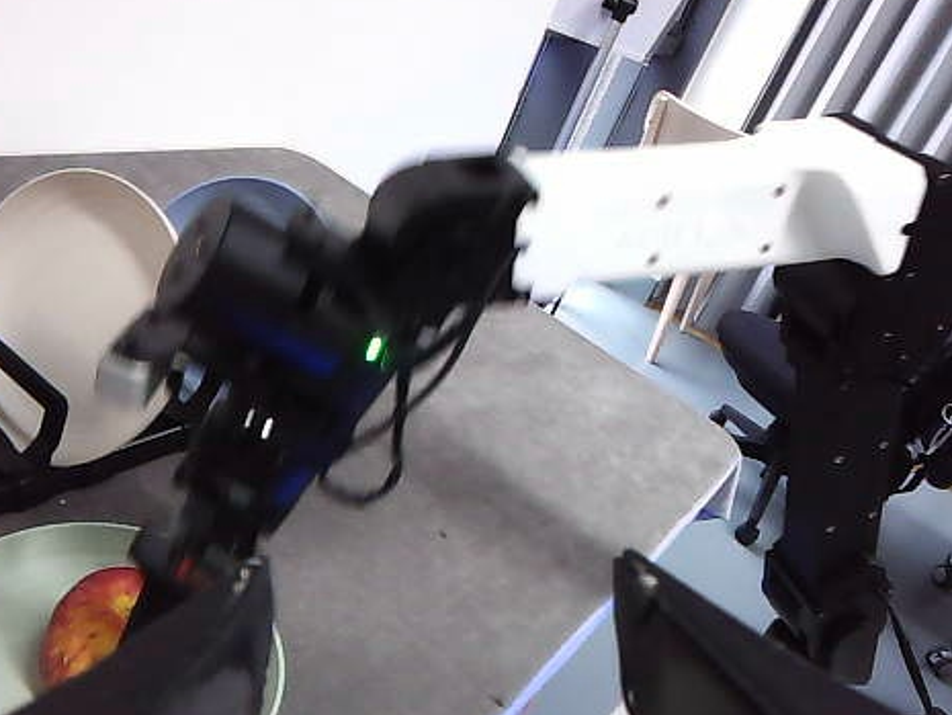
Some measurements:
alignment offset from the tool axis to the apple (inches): 8 to the left; 9 down
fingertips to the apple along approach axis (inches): 13
